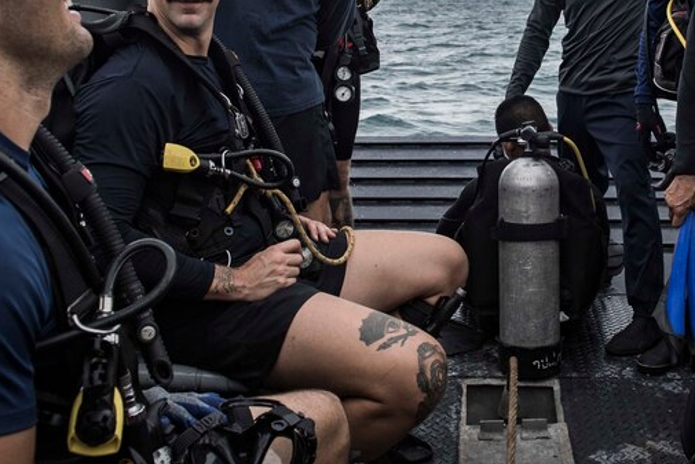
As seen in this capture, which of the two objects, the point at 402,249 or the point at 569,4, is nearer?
the point at 402,249

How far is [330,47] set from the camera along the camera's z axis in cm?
424

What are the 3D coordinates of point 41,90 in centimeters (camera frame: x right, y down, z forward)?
(-54, -26, 178)

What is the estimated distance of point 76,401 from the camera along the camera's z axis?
1.69 m

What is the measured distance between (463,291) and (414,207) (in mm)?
1693

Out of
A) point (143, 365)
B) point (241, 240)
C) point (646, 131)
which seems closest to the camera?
point (143, 365)

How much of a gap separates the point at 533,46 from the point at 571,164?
0.90 meters

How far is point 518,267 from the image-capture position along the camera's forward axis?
3.60 meters

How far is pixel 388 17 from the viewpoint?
53.8 metres

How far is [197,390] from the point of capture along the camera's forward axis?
2.44 m

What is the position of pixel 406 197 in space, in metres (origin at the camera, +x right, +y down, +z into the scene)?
(0.35, -0.20, 5.56)

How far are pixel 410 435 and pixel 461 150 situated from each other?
294 cm

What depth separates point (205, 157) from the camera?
2.59m

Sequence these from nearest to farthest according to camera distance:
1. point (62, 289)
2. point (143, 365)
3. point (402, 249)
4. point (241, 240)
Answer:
point (62, 289)
point (143, 365)
point (241, 240)
point (402, 249)

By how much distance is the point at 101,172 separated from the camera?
2.46 metres

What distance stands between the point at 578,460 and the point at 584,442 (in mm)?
112

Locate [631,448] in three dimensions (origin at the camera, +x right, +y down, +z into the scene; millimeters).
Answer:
(954, 729, 3167)

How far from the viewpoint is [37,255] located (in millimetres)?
1603

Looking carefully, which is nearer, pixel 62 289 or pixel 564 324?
pixel 62 289

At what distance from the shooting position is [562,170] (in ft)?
12.6

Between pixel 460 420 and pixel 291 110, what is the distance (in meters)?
1.27

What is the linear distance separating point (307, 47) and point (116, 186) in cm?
131

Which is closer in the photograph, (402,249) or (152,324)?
(152,324)
